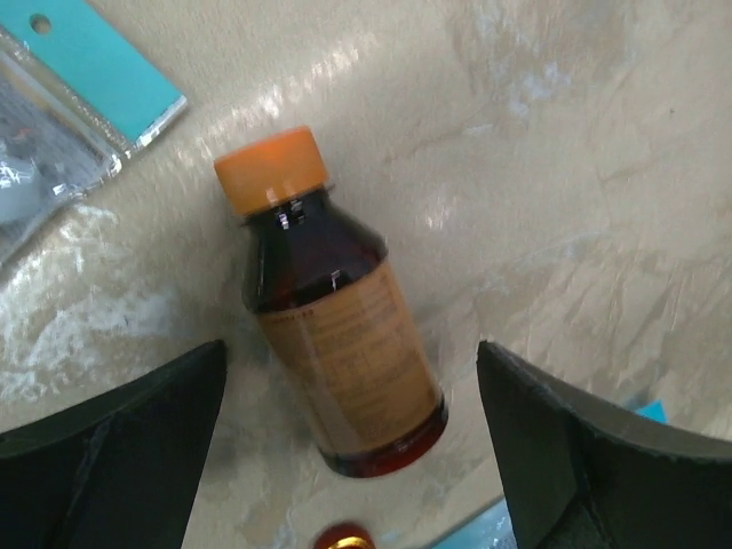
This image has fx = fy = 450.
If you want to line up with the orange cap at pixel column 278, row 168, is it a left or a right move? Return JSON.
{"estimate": "left"}
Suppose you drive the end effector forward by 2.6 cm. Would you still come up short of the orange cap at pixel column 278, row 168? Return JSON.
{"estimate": false}
